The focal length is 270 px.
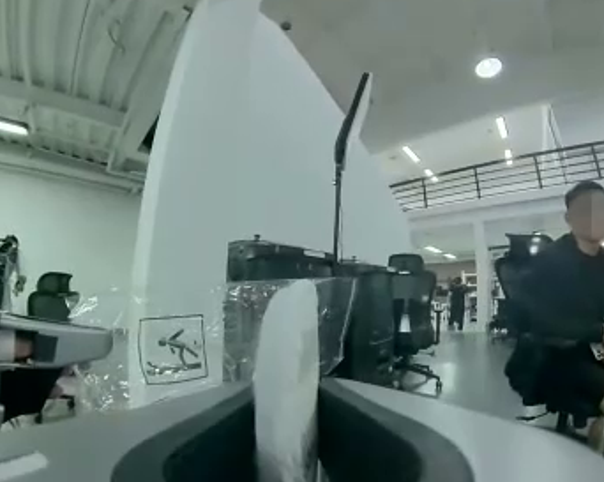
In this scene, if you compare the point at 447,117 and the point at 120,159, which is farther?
the point at 447,117

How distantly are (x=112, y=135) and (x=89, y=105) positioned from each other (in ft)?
2.25

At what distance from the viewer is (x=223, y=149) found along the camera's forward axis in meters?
0.83

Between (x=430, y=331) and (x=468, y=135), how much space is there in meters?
5.76

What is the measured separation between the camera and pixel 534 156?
437.9cm

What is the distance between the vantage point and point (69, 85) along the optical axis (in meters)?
1.89

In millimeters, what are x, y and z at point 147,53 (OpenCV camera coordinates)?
(-1235, -1529, 1735)

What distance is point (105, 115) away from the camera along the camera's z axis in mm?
2276

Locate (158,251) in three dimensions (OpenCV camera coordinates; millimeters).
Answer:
(-380, 26, 653)

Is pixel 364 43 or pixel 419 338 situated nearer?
pixel 419 338

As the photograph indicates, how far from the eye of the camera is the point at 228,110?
86.6cm

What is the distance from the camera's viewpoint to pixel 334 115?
2963 millimetres

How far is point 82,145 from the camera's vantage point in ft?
9.42

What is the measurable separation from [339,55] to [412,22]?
1.60 m

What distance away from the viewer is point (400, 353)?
2.09 meters

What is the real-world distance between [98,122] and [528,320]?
3.69 metres

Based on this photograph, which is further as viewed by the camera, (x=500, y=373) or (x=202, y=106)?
(x=500, y=373)
